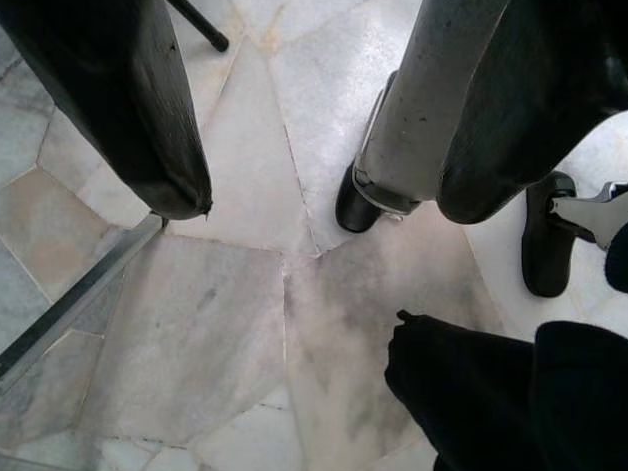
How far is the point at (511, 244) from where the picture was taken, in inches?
23.3 in
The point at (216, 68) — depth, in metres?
0.605 m
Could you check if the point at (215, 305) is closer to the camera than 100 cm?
yes
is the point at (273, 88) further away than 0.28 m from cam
yes
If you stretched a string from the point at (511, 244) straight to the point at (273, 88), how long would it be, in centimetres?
42.4 cm
